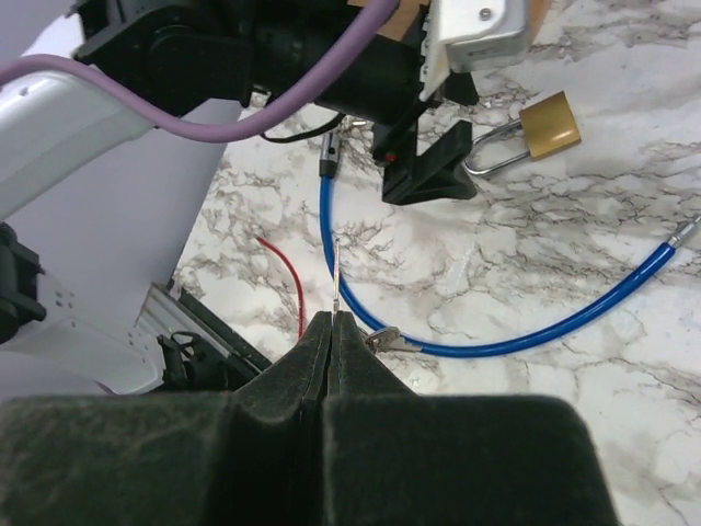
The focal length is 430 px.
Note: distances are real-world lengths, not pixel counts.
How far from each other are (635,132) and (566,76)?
95 mm

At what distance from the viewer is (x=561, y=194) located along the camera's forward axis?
41.1cm

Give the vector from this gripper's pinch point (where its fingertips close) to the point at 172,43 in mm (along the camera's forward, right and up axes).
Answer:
(71, -88, 134)

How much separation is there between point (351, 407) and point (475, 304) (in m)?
0.424

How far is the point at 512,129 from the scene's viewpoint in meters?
0.456

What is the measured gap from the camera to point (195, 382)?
0.579m

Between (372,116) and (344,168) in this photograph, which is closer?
(372,116)

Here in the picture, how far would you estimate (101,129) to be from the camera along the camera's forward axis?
0.803 ft

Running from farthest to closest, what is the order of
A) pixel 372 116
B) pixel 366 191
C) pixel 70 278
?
pixel 70 278 > pixel 366 191 > pixel 372 116

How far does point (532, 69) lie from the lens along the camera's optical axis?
0.457 metres

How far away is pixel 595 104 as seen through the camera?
410mm

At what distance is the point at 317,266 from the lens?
0.579 metres

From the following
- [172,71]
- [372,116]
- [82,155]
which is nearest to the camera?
[172,71]

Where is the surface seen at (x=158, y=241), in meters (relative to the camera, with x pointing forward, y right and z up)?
(0.799, -0.364, 0.044)

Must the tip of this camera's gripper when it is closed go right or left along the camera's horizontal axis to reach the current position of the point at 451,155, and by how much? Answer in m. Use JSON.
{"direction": "right", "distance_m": 0.068}

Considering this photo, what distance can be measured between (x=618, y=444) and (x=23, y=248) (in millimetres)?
515

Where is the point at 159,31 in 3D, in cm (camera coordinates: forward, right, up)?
(21.8, -10.0, 12.0)

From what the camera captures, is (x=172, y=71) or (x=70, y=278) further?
(x=70, y=278)

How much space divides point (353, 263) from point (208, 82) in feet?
1.075

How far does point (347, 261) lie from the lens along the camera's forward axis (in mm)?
550

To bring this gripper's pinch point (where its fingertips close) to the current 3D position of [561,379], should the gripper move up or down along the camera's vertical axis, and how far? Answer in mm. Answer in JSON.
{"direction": "down", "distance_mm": 81}

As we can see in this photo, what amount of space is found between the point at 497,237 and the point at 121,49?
1.169ft

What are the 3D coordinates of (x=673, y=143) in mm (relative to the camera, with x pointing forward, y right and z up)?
(365, 275, 105)

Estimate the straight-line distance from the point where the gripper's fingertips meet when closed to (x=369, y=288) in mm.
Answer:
372

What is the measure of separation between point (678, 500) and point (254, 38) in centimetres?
43.2

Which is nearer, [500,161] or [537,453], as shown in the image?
[537,453]

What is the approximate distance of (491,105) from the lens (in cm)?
47.7
